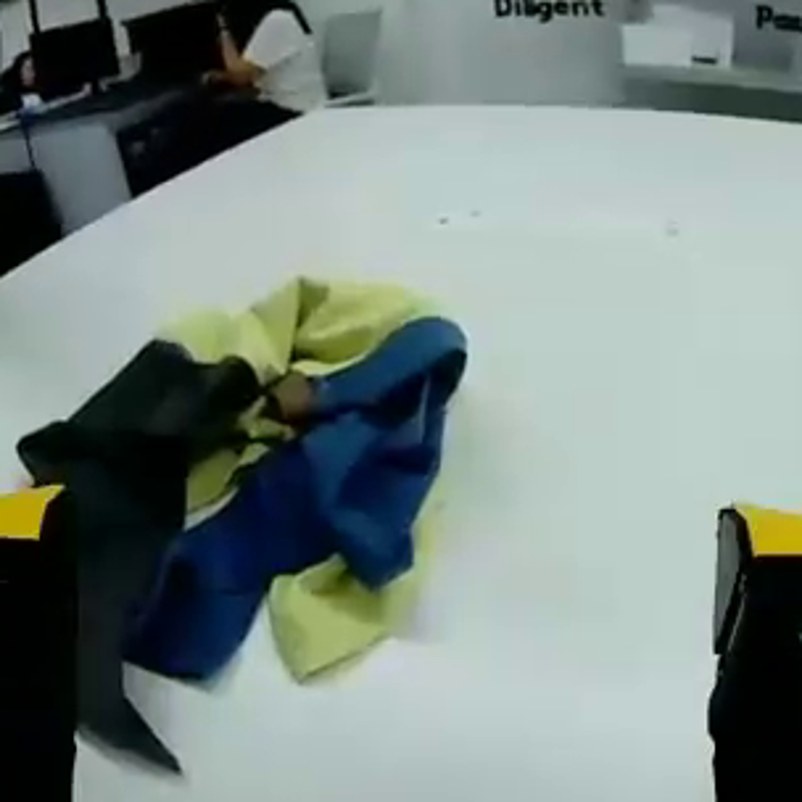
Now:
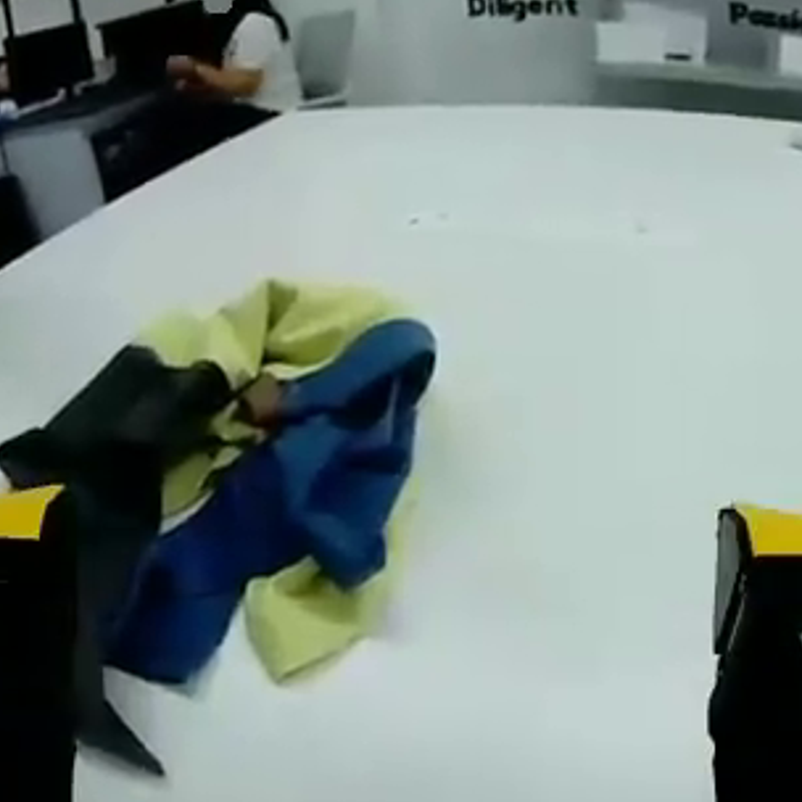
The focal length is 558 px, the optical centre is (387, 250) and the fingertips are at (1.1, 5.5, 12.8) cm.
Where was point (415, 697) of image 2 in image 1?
[439, 698]
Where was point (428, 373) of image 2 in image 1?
[459, 372]
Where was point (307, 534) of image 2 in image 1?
[335, 531]
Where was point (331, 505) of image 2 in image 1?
[360, 502]
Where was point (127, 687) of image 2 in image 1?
[147, 683]
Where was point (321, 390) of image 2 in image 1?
[352, 387]
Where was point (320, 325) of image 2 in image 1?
[351, 323]
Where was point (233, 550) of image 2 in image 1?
[260, 546]
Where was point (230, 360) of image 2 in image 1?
[259, 356]
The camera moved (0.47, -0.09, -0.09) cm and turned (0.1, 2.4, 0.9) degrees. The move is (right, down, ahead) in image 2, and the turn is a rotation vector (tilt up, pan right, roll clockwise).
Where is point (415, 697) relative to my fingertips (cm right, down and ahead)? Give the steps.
Match in image 1: (439, 698)
Lens distortion: too large to triangulate
Estimated depth ≈ 15.8 cm
Right of the camera ≈ 1.0 cm
Down from the camera ≈ 16.7 cm
From the fingertips = (right, down, depth) − fingertips = (1.0, 16.7, 15.8) − (1.1, 5.5, 12.8) = (-0.1, 11.2, 3.0) cm
Between the fingers? no
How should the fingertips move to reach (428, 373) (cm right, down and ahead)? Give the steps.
Match in image 1: (459, 372)
Lens distortion: small
Without the rotation = (459, 372) rotated by (-0.1, -2.4, -0.9) degrees = (437, 372)
Parallax in x = 437 − 428 = 9 px, too small to triangulate
Estimated depth ≈ 25.1 cm
Right of the camera ≈ 1.9 cm
Down from the camera ≈ 5.7 cm
From the fingertips = (right, down, depth) − fingertips = (1.9, 5.7, 25.1) − (1.1, 5.5, 12.8) = (0.8, 0.2, 12.3) cm
Between the fingers? no
